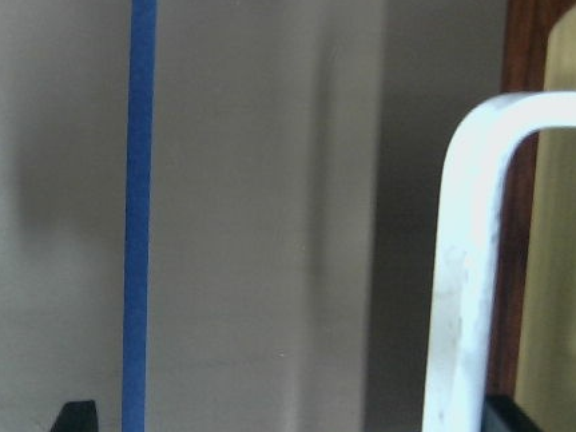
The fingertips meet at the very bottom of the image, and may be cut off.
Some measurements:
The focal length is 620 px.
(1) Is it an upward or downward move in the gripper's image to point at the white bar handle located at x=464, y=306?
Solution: up
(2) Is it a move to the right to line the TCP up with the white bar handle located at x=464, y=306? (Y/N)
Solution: Y
